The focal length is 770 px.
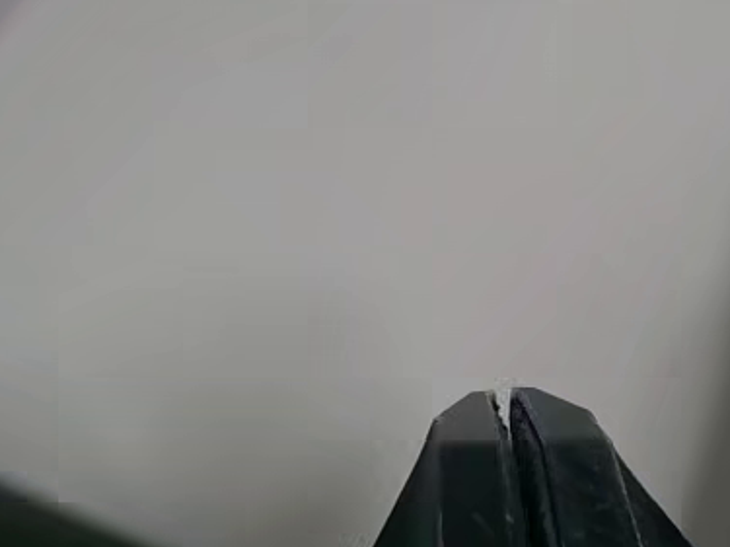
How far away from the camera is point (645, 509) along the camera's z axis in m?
0.07

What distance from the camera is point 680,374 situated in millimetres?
156

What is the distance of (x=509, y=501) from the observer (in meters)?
0.07

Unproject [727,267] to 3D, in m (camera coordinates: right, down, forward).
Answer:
(0.078, -0.001, 0.161)

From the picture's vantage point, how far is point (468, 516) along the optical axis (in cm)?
6.5

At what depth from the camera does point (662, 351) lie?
16.0cm

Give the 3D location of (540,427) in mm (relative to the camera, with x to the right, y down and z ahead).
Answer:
(18, 15, 75)

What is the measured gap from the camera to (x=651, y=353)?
0.526ft

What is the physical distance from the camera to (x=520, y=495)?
0.229 feet

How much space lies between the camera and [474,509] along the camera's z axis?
65 millimetres

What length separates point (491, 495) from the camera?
0.07m
